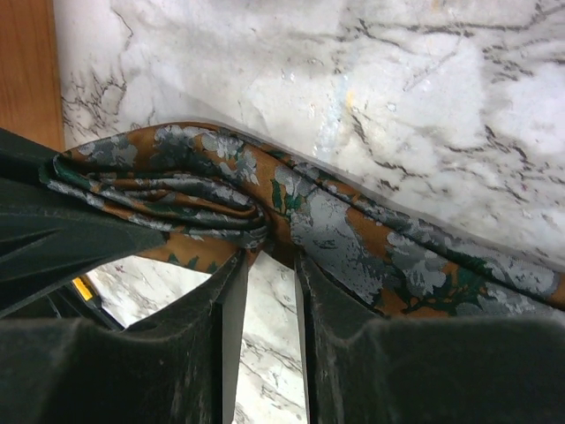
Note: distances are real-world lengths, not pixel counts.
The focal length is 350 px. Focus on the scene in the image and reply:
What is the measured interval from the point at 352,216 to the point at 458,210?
33 mm

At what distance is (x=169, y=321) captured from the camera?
0.252ft

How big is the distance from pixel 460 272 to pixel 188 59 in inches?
5.24

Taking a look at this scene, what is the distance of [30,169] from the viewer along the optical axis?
0.122 m

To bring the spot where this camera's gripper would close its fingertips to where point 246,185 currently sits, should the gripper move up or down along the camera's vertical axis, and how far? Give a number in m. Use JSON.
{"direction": "up", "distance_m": 0.031}

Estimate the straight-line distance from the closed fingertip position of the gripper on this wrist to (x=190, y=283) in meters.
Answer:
0.090

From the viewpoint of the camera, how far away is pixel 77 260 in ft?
0.459

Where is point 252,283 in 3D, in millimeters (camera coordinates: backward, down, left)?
(-180, 36, 17)

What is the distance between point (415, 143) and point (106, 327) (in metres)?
0.348

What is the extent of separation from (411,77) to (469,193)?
0.039m

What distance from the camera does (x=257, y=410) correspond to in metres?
0.229

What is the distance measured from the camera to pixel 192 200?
0.135 m

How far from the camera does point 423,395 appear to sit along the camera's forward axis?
29 mm

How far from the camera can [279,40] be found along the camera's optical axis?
0.120 m

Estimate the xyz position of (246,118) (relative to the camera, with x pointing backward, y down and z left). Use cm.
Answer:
(-14.1, -3.9, 1.6)

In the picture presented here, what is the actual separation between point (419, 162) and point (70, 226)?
124mm

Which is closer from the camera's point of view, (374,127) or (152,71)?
(374,127)

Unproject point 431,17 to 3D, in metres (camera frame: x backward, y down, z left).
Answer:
(-0.092, -0.053, -0.039)

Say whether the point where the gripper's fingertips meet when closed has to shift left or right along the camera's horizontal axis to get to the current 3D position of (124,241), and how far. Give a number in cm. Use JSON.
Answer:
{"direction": "left", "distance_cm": 6.0}

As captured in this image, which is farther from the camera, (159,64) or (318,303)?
(159,64)

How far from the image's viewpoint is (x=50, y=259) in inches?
5.27

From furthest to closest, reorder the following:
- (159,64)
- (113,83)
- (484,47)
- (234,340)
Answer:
(113,83) → (159,64) → (234,340) → (484,47)

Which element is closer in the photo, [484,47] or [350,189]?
[484,47]

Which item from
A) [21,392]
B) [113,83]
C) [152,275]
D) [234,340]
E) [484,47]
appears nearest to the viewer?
[21,392]

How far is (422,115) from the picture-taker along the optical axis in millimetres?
103

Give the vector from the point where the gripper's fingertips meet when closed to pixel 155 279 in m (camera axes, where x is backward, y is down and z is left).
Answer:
(-0.092, 0.026, 0.085)

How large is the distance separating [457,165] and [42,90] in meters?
0.236
